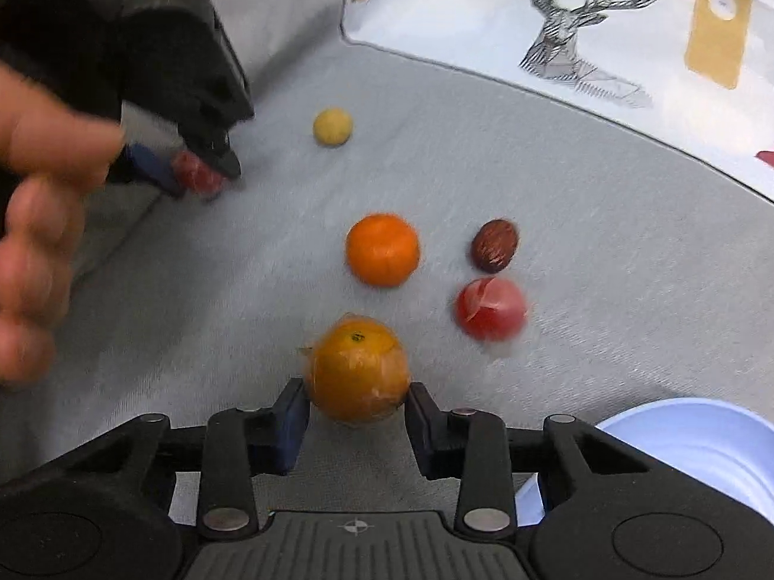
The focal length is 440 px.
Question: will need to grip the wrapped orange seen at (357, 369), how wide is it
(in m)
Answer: Something like 0.033 m.

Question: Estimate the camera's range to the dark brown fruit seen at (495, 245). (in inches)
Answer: Depth: 8.6 in.

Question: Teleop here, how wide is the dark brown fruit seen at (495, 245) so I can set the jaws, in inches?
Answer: I'd put it at 0.9 in.

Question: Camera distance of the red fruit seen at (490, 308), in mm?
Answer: Roughly 188 mm.

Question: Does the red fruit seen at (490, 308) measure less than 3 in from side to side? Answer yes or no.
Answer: yes

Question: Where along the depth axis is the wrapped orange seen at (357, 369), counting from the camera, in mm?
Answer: Roughly 130 mm from the viewpoint.

